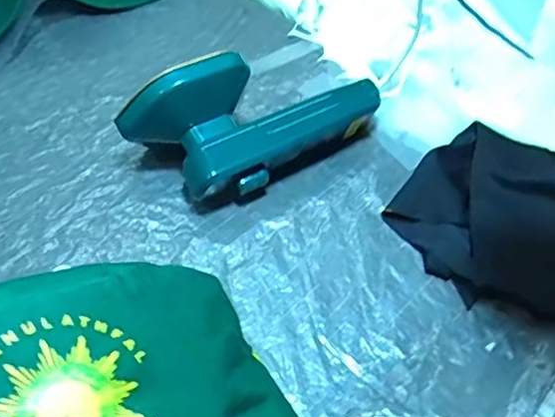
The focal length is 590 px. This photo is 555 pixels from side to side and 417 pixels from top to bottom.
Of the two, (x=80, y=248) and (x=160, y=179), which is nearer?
(x=80, y=248)

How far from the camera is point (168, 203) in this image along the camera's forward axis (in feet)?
1.382

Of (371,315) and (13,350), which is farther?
(371,315)

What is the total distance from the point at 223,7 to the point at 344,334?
0.362m

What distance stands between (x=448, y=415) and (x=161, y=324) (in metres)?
0.209

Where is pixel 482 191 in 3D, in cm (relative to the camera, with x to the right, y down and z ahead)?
(14.8, -1.3, 42.1)

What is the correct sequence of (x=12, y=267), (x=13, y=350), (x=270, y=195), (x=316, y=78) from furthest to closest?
(x=316, y=78) → (x=270, y=195) → (x=12, y=267) → (x=13, y=350)

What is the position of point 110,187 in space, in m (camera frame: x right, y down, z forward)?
(-0.119, -0.015, 0.428)

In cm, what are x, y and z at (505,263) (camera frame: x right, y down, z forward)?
(15.1, 3.7, 38.6)

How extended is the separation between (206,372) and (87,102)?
35.2 cm

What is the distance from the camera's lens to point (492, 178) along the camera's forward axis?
42.6cm

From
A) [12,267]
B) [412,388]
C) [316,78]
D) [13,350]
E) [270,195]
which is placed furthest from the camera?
[316,78]

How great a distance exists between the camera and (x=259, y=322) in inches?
14.33

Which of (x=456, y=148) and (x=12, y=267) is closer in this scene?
(x=12, y=267)

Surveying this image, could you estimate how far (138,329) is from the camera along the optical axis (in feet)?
0.590

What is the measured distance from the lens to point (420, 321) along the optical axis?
1.211 feet

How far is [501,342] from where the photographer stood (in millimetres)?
360

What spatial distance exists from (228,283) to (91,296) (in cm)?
20.5

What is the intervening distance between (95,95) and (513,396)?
381mm

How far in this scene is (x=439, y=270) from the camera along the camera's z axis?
1.270 feet

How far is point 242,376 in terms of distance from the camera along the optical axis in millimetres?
202

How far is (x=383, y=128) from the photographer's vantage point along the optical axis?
0.474 m

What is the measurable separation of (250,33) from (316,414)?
1.184ft
